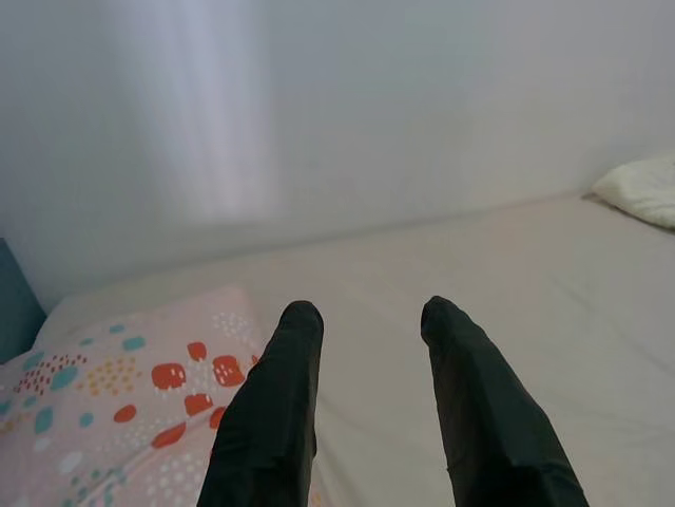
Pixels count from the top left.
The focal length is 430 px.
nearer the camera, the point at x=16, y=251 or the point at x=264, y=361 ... The point at x=264, y=361.
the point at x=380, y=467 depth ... 50.1 centimeters.
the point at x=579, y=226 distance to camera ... 95.4 centimeters.
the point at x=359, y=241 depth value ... 90.9 centimeters.
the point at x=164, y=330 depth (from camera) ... 49.9 centimeters.
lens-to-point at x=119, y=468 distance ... 35.5 centimeters.
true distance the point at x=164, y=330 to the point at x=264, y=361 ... 46.7 centimeters.
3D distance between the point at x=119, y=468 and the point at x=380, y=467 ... 28.0 centimeters.
